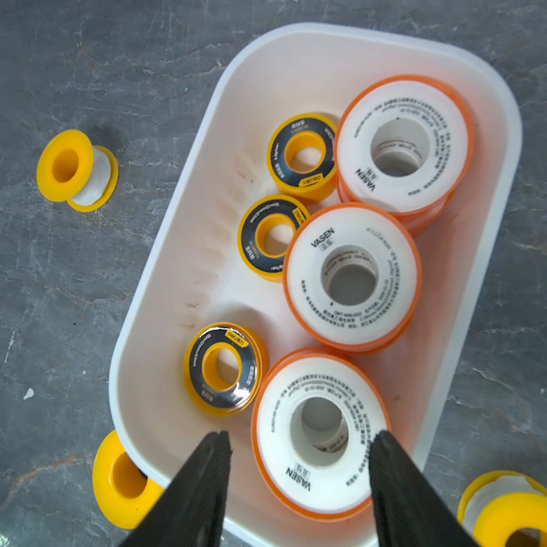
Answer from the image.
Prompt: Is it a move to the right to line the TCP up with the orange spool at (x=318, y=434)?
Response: yes

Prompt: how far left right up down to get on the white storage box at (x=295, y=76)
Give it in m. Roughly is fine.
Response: Slide 0.00 m to the left and 0.10 m up.

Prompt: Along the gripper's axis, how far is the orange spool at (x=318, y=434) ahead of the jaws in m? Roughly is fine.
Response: The orange spool at (x=318, y=434): 0.05 m.

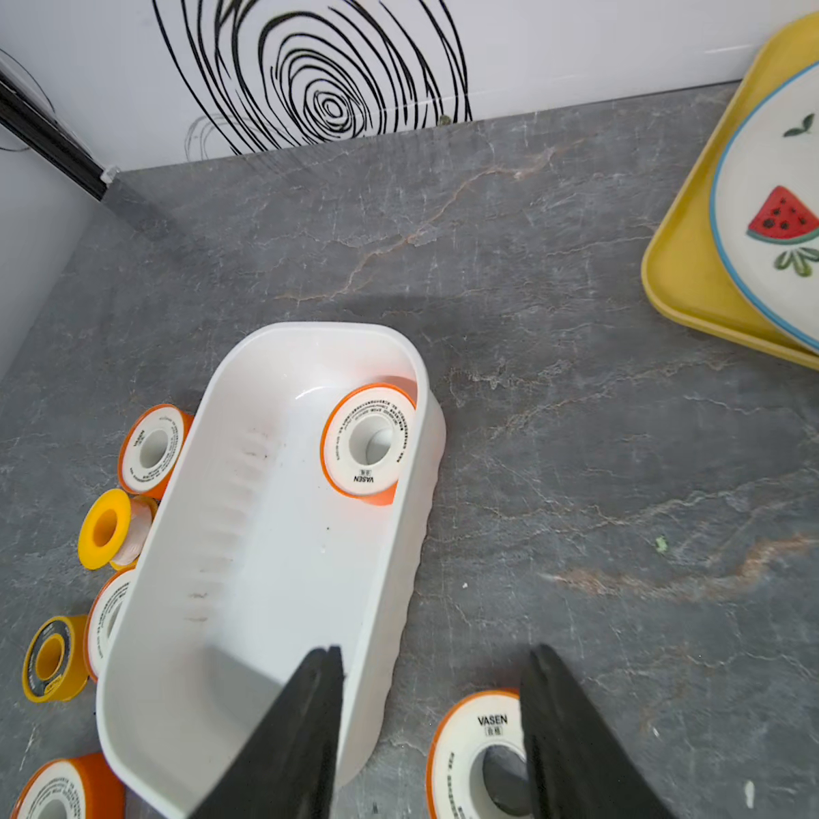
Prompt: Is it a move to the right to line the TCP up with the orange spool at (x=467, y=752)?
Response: yes

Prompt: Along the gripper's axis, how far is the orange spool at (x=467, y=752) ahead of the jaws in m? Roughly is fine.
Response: The orange spool at (x=467, y=752): 0.06 m.

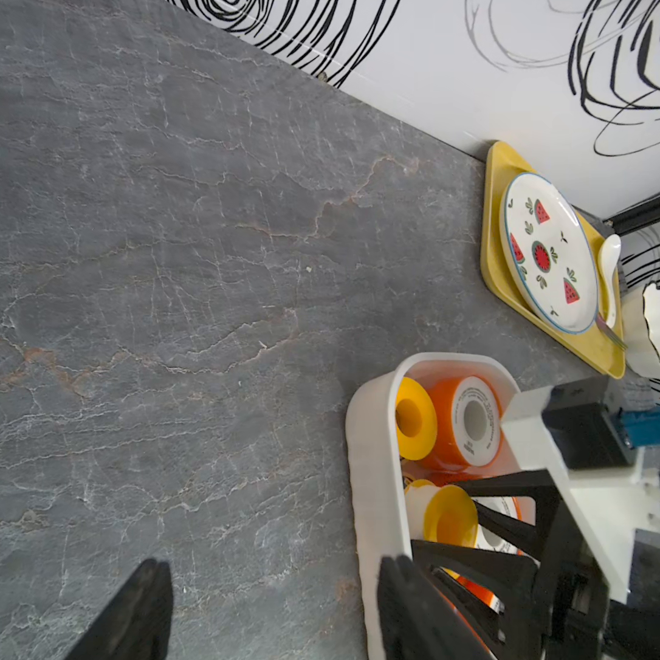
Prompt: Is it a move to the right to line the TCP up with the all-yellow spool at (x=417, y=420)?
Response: yes

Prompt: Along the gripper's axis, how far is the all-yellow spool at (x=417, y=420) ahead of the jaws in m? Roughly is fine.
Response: The all-yellow spool at (x=417, y=420): 0.19 m.

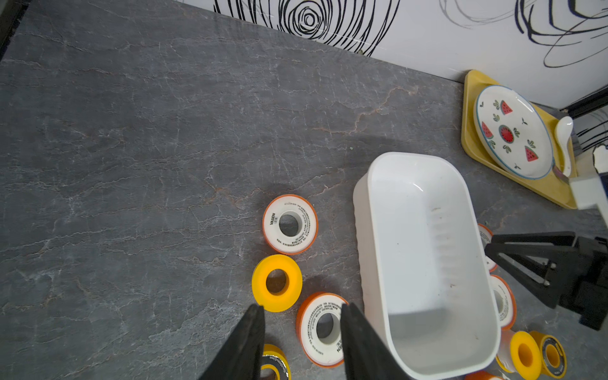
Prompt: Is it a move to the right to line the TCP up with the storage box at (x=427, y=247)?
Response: yes

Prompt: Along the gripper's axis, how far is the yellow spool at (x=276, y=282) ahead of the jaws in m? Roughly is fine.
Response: The yellow spool at (x=276, y=282): 0.13 m.

